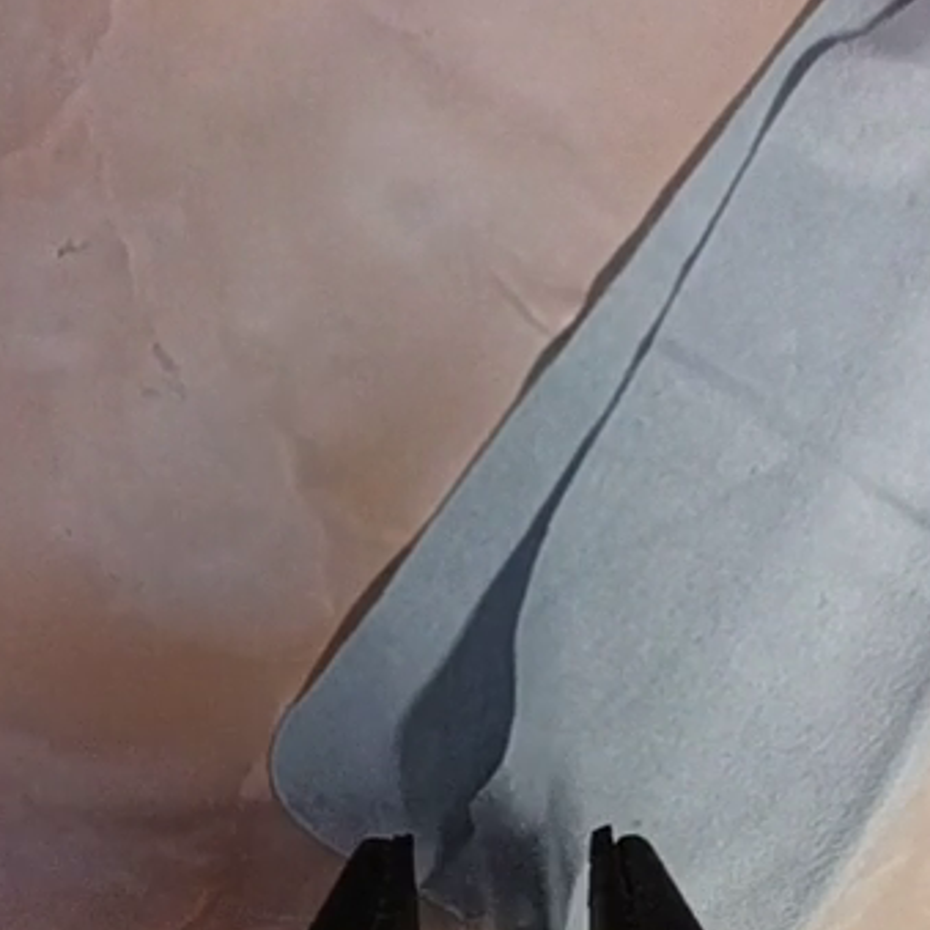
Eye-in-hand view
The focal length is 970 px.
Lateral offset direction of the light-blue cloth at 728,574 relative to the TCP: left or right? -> right
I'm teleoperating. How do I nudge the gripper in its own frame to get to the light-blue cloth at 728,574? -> 1.0 in right, 0.9 in up and 0.9 in forward
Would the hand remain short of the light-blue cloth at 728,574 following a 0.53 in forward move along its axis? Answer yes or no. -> yes
